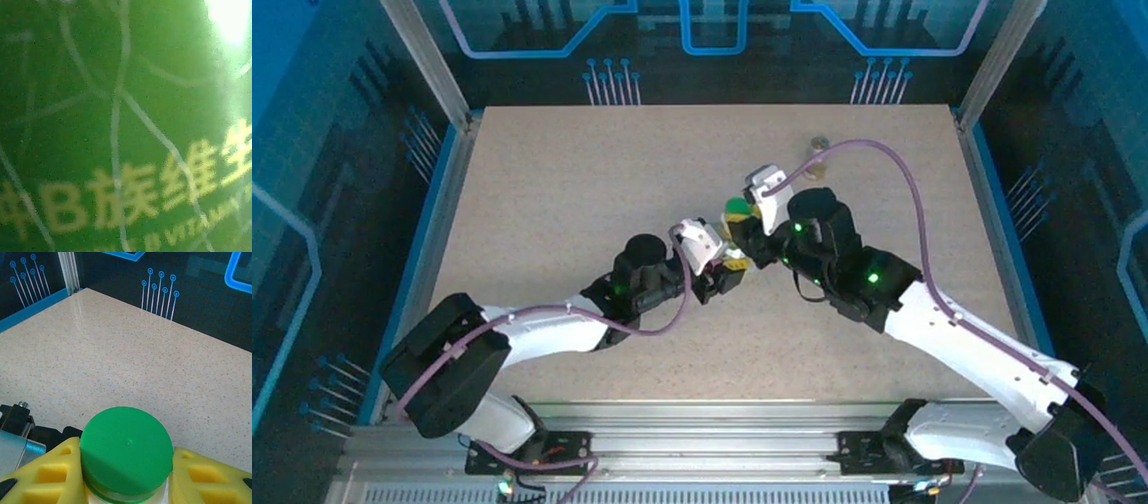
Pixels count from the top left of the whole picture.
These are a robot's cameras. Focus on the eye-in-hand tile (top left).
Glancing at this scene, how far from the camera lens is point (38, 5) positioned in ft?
0.119

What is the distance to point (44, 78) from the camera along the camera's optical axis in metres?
0.038

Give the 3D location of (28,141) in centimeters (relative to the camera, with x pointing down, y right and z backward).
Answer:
(0.2, -1.0, -4.0)

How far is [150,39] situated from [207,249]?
0.090ft

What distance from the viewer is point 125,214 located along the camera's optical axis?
0.044 meters

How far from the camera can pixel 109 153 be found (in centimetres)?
4.2

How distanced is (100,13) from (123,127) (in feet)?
0.040

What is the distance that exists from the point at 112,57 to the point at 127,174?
0.043 ft

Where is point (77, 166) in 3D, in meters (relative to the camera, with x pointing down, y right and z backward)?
(0.004, -0.005, -0.042)

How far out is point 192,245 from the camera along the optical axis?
4.8 cm

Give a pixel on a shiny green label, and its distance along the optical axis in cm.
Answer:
(98, 156), 4.2 cm

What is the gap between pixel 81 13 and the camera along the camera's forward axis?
0.037m

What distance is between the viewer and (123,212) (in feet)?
0.145

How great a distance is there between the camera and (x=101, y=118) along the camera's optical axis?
40 mm
